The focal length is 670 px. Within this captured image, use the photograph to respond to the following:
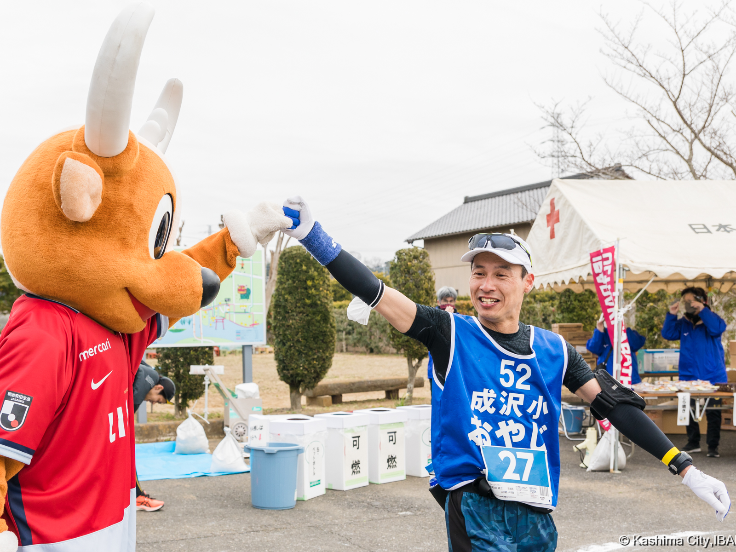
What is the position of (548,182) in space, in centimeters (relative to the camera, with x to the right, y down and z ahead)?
(838, -435, 3112)

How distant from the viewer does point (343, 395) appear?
14.5 metres

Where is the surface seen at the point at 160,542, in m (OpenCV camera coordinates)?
(-1.58, 2.03, 5.03)

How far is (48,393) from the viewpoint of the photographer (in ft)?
6.34

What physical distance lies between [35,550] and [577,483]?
20.1 feet

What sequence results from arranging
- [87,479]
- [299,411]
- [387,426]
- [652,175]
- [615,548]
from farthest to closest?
[652,175]
[299,411]
[387,426]
[615,548]
[87,479]

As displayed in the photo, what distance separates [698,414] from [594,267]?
234 cm

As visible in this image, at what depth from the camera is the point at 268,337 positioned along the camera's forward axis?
29747 mm

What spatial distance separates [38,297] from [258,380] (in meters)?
15.7

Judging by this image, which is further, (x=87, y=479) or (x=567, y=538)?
(x=567, y=538)

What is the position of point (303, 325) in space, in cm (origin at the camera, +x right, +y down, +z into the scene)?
(-108, 84, 1123)

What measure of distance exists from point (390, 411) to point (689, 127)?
31.0ft

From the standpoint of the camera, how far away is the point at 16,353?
193 centimetres

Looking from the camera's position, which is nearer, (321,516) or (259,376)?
(321,516)

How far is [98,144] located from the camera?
2053mm

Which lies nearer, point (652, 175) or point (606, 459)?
point (606, 459)

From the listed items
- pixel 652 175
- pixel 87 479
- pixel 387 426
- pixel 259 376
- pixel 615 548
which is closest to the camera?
pixel 87 479

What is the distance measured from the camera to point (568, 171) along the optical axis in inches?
550

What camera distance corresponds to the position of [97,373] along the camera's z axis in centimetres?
214

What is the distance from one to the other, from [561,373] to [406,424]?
4892mm

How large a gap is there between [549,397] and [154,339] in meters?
1.56

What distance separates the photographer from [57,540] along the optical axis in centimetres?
201

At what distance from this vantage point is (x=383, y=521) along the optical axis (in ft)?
18.4
